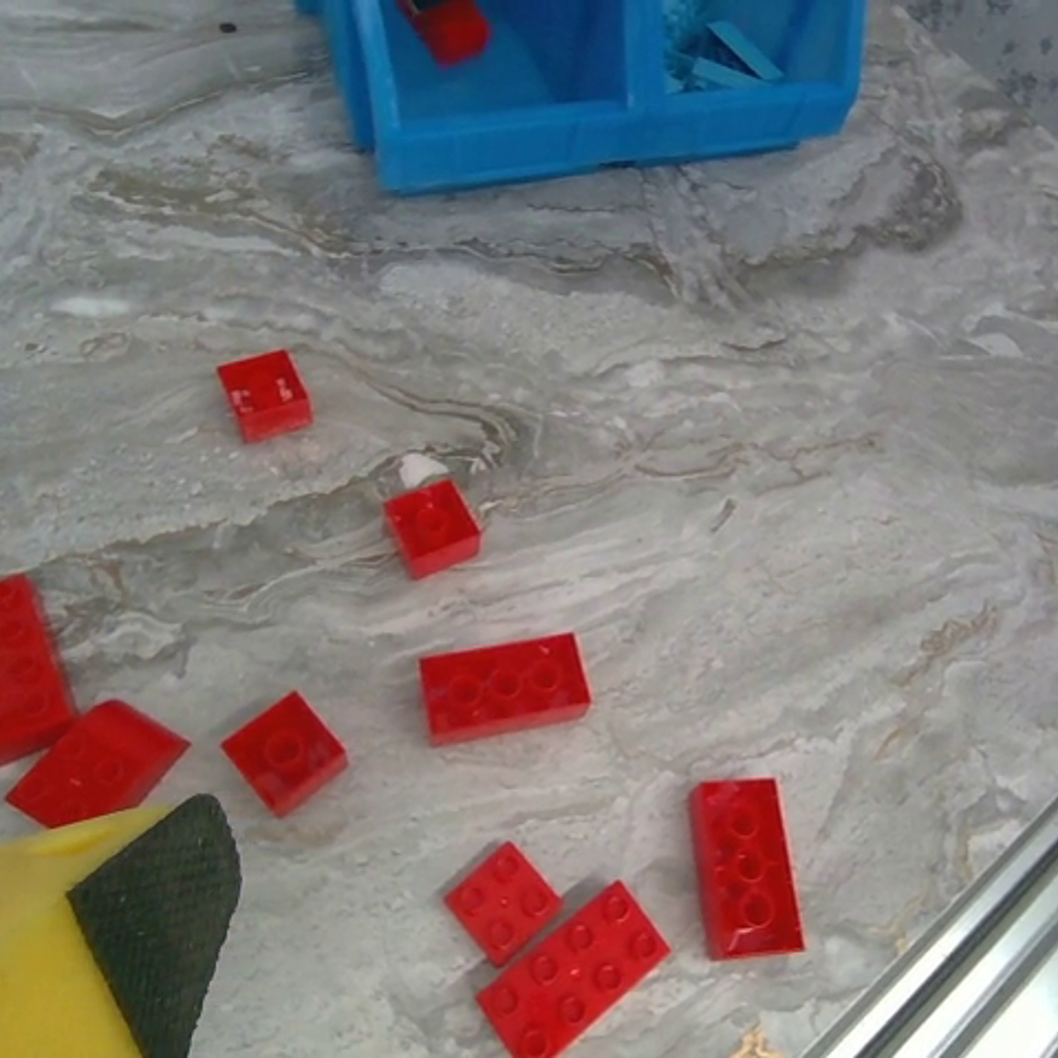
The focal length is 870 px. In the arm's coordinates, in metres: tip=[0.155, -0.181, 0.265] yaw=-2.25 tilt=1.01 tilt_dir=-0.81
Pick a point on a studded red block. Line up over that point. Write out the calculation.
Studded red block: pixel (558, 990)
Going straight down, the gripper lands at: (500, 991)
Offset right in the image ≈ 0.020 m
Offset up in the image ≈ 0.001 m
Image right, in the arm's axes = (cos(yaw), sin(yaw)) = (cos(-2.25), sin(-2.25)) = (-0.628, -0.778)
Image up, in the arm's axes = (-sin(yaw), cos(yaw)) = (0.778, -0.628)
Move = offset right · image right + offset up · image up = 0.020 · (-0.628, -0.778) + 0.001 · (0.778, -0.628) = (-0.012, -0.016) m
Target = tip + move = (0.155, -0.181) + (-0.012, -0.016) = (0.143, -0.197) m
Length of the move = √((-0.012)² + (-0.016)²) = 0.02000 m
Lined up before moving (within 0.02 m)? 0.02000 ≥ 0.02, so no
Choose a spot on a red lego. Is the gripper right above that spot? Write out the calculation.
Red lego: pixel (9, 688)
Going straight down, the gripper lands at: (500, 991)
Offset right in the image ≈ -0.183 m
Offset up in the image ≈ 0.091 m
Image right, in the arm's axes = (cos(yaw), sin(yaw)) = (cos(-2.25), sin(-2.25)) = (-0.628, -0.778)
Image up, in the arm's axes = (-sin(yaw), cos(yaw)) = (0.778, -0.628)
Move = offset right · image right + offset up · image up = -0.183 · (-0.628, -0.778) + 0.091 · (0.778, -0.628) = (0.186, 0.085) m
Target = tip + move = (0.155, -0.181) + (0.186, 0.085) = (0.341, -0.096) m
Length of the move = √(0.186² + 0.085²) = 0.205 m
Lined up (within 0.02 m)? 0.205 ≥ 0.02, so no
